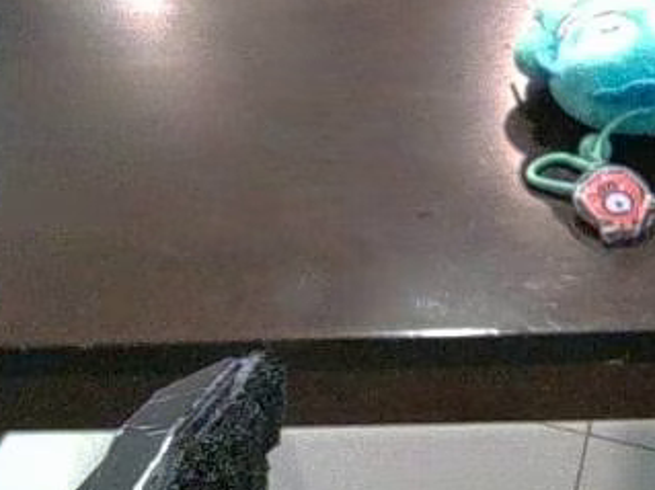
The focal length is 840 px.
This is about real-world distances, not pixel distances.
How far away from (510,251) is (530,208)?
2.5 cm

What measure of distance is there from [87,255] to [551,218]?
0.17 m

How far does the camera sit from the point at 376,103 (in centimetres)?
37.8

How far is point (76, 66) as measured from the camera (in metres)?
0.43

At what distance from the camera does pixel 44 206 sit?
34.9 centimetres

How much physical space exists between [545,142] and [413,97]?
68 millimetres

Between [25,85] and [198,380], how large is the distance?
35.9 centimetres

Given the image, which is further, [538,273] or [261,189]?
[261,189]

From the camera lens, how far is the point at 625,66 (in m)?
0.31

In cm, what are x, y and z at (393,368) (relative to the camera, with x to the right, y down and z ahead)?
(2.2, 4.0, 27.2)

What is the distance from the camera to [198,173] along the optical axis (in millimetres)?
354

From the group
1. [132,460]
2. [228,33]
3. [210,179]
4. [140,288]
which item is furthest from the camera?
[228,33]

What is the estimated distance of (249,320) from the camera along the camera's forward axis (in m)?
0.28

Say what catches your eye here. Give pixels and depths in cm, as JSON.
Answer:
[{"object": "plush", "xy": [621, 52], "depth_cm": 31.2}]

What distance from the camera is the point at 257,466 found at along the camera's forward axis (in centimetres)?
10.6

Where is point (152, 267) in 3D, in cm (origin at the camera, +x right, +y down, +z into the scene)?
(-6.2, 0.8, 31.3)

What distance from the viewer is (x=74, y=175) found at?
36.3cm

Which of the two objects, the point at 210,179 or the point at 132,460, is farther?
the point at 210,179
